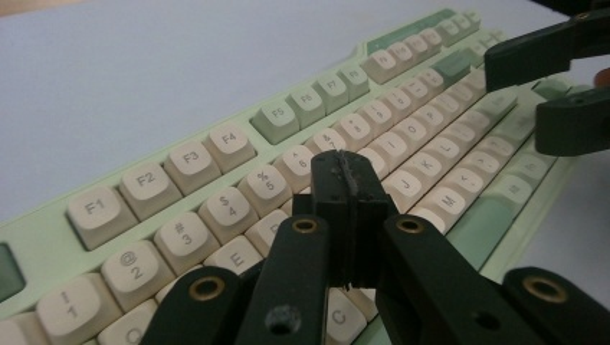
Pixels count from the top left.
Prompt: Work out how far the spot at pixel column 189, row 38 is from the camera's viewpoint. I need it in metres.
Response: 0.248 metres

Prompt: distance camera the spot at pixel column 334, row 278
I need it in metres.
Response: 0.080 metres

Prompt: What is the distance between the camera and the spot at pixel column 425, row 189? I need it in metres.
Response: 0.148 metres

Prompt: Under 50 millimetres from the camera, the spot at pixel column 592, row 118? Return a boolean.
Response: false

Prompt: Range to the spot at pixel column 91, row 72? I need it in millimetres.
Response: 209 millimetres

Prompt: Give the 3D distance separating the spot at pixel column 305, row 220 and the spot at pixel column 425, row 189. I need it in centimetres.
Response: 9.5 centimetres

